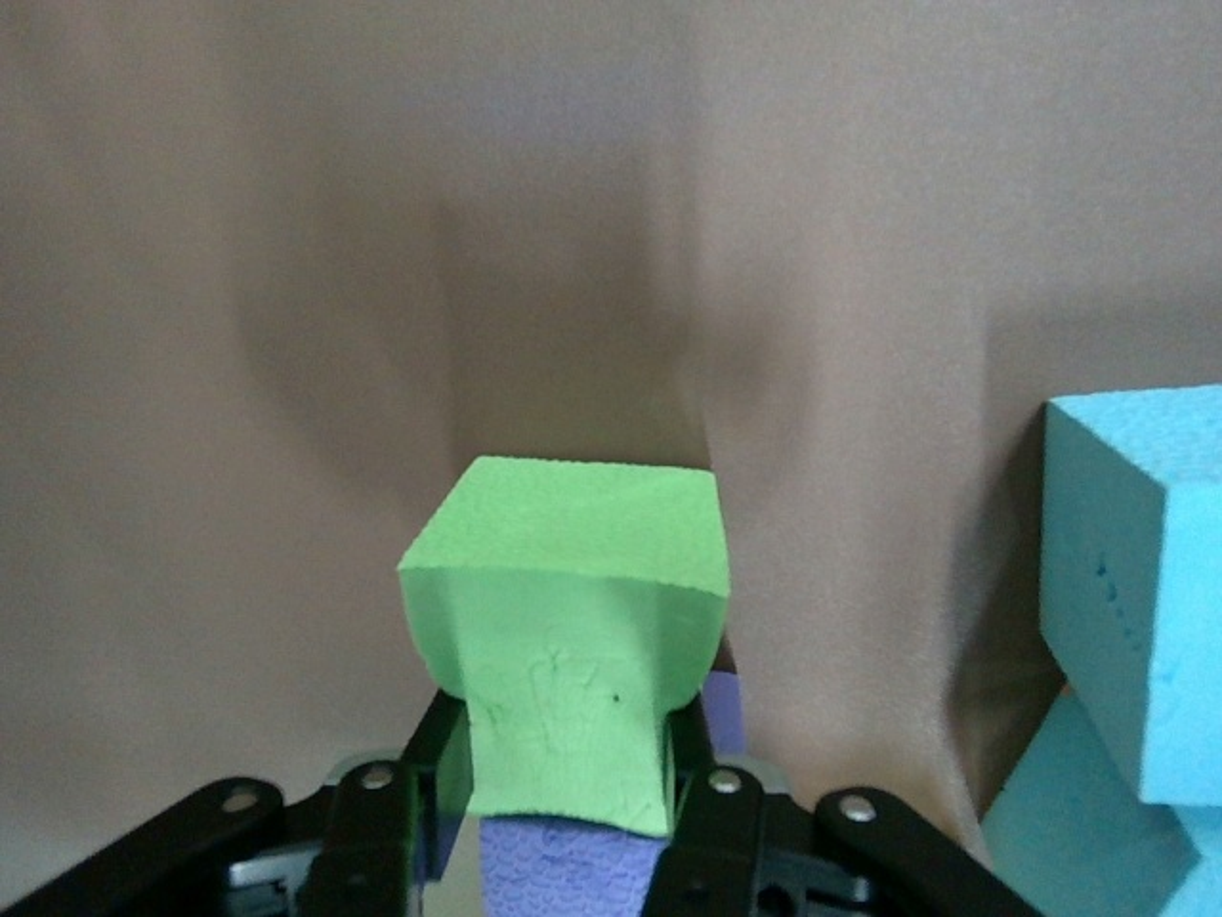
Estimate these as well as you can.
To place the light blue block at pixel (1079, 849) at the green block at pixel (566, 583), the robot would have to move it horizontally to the left in the image.
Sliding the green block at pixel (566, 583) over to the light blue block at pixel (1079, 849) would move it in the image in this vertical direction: down.
